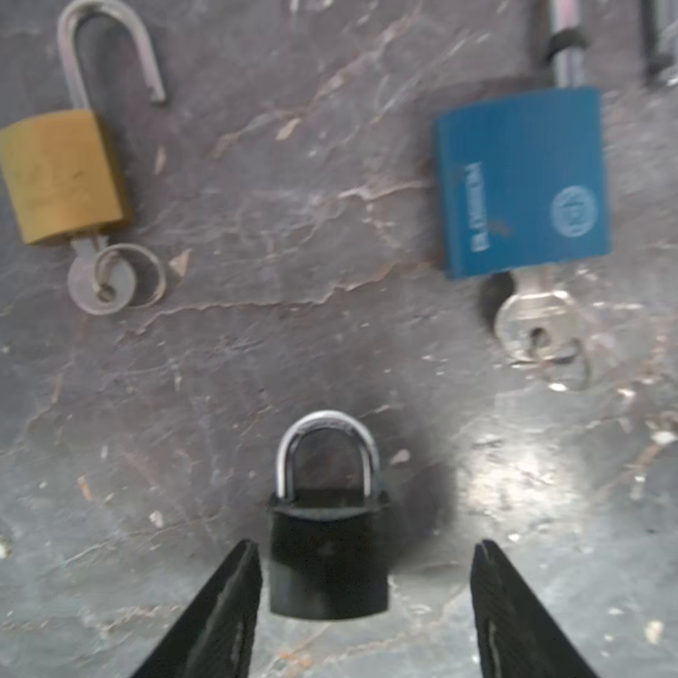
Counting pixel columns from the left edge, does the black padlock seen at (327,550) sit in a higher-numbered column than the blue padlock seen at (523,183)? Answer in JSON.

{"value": "no"}

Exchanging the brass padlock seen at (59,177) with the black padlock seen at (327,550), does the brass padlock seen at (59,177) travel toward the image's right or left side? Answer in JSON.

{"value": "right"}

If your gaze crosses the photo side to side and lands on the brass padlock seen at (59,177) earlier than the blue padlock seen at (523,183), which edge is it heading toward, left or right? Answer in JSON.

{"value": "right"}

